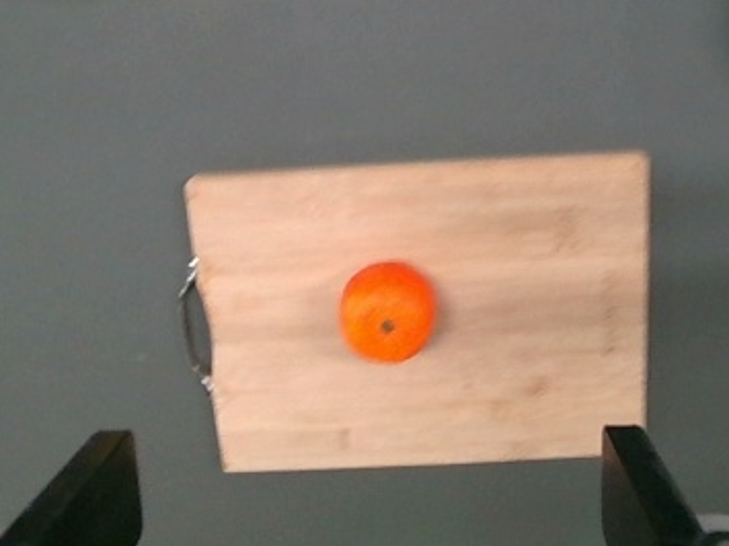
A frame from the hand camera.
Operator: If the hand sits mid-frame, which side of it, right or left, has less room to spare because of the cutting board at <532, 243>?
Robot: Right
Operator: A slot cut to match the width of the cutting board at <532, 243> is used for the orange at <387, 302>. Is the slot too narrow or too wide for it?
Robot: Too wide
Operator: With columns numbered from the right edge, is the column shift that would bring the cutting board at <532, 243> to the centre negative or positive?
Robot: Positive
Operator: If you wanted to hide one of these under the other, which would go underneath, the cutting board at <532, 243> or the orange at <387, 302>?
Robot: The orange
